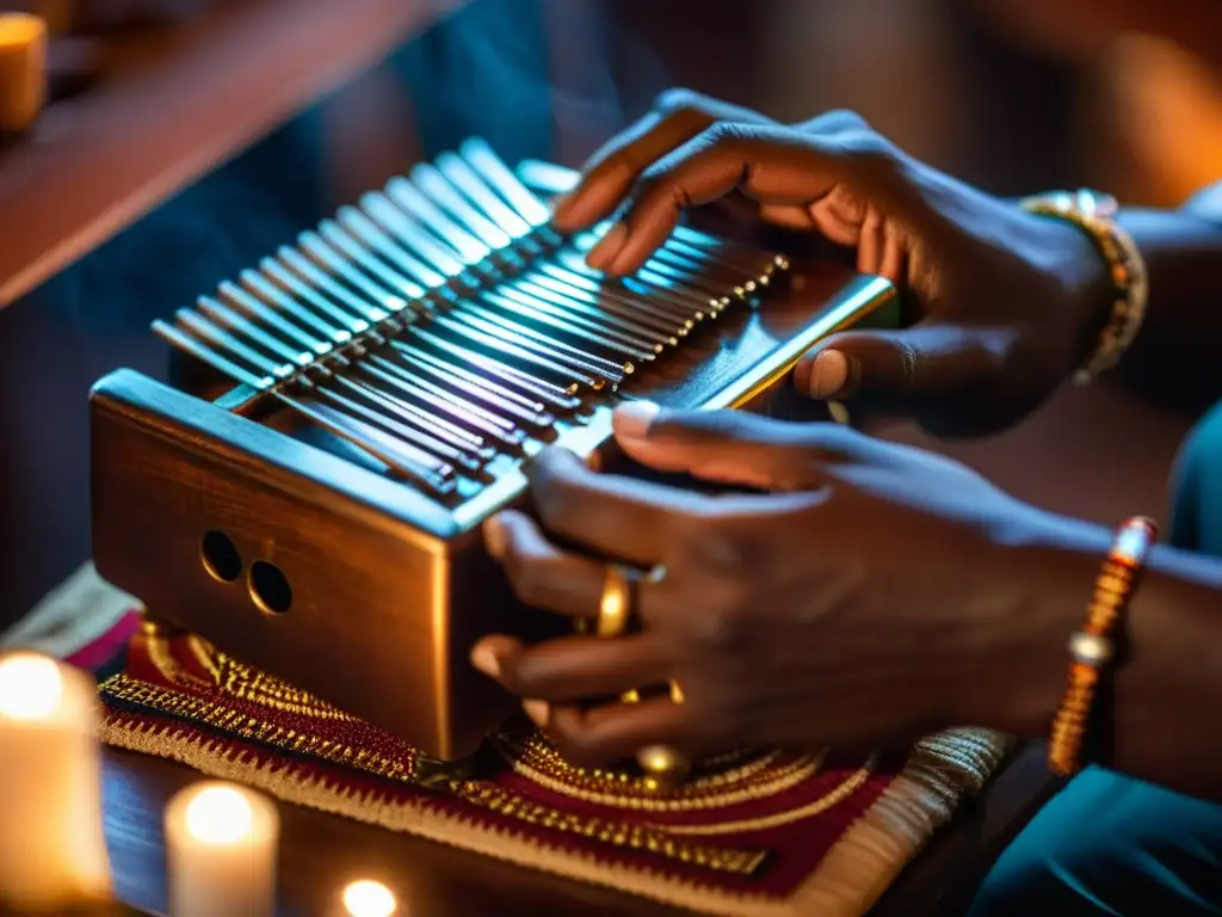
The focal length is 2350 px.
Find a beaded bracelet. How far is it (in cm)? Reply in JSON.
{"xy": [1098, 641], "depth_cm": 55.1}
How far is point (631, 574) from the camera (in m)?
0.553
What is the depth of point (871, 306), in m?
0.667
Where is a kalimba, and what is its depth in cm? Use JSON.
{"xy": [414, 428], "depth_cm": 59.9}
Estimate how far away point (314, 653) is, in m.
0.587
